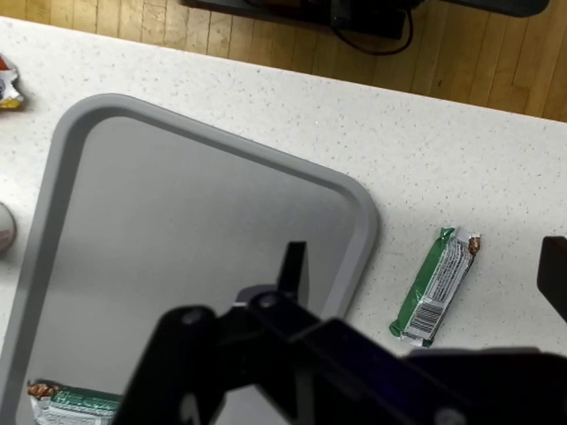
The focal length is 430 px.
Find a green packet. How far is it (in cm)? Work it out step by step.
Pixel: (434, 287)
Endpoints: (407, 341), (463, 231)
Span in the image = √((463 - 407)² + (341 - 231)²) = 123 px
Physical span ≈ 13.1 cm
Depth = focal length × physical span / span in the image = 430 × 13.1 / 123 = 45.8 cm
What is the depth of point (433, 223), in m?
0.442
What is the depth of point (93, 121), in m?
0.388
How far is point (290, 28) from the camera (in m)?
1.192
